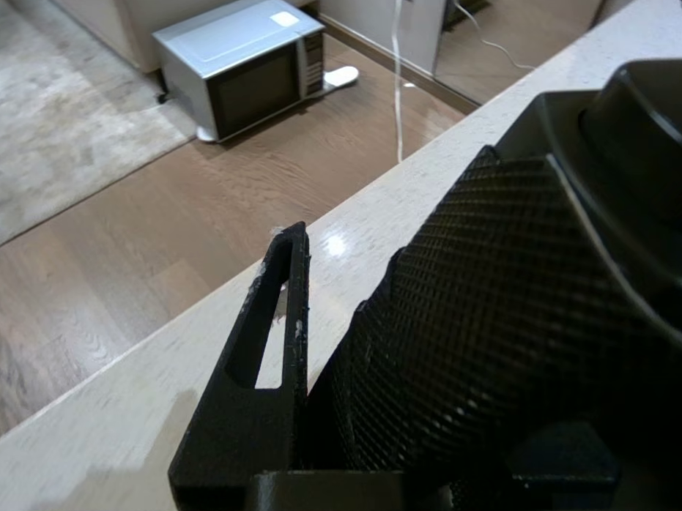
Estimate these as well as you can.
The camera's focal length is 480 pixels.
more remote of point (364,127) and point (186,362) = Point (364,127).
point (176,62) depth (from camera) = 1.39 m.
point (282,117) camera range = 1.59 m.
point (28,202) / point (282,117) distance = 0.82 m.
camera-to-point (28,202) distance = 1.36 m.
